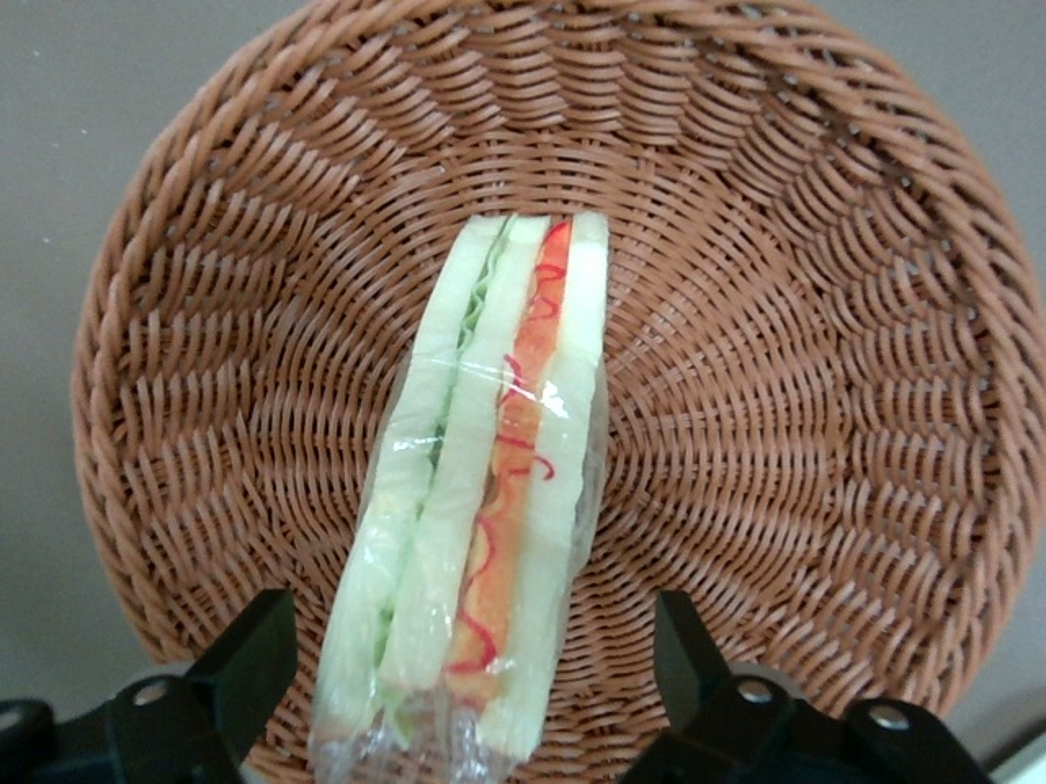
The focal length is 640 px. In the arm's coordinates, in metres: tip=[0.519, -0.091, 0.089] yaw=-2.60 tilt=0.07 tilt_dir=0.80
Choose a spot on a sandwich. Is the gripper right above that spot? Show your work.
Sandwich: at (482, 523)
Going straight down, the gripper lands at: (480, 603)
Offset right in the image: about 0.003 m
Offset up in the image: about 0.028 m
Image right, in the arm's axes = (cos(yaw), sin(yaw)) = (cos(-2.60), sin(-2.60)) = (-0.857, -0.516)
Image up, in the arm's axes = (-sin(yaw), cos(yaw)) = (0.516, -0.857)
Move = offset right * image right + offset up * image up = 0.003 * (-0.857, -0.516) + 0.028 * (0.516, -0.857) = (0.012, -0.026) m
Target = tip + move = (0.519, -0.091) + (0.012, -0.026) = (0.531, -0.117) m
Length of the move = sqrt(0.012^2 + (-0.026)^2) = 0.029 m
Lined up (within 0.02 m)? 0.029 >= 0.02, so no
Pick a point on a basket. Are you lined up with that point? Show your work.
Basket: at (785, 245)
Going straight down, the gripper lands at: (480, 603)
Offset right in the image: about 0.096 m
Offset up in the image: about 0.093 m
Image right, in the arm's axes = (cos(yaw), sin(yaw)) = (cos(-2.60), sin(-2.60)) = (-0.857, -0.516)
Image up, in the arm's axes = (-sin(yaw), cos(yaw)) = (0.516, -0.857)
Move = offset right * image right + offset up * image up = 0.096 * (-0.857, -0.516) + 0.093 * (0.516, -0.857) = (-0.034, -0.129) m
Target = tip + move = (0.519, -0.091) + (-0.034, -0.129) = (0.485, -0.220) m
Length of the move = sqrt((-0.034)^2 + (-0.129)^2) = 0.133 m
Lined up (within 0.02 m)? 0.133 >= 0.02, so no
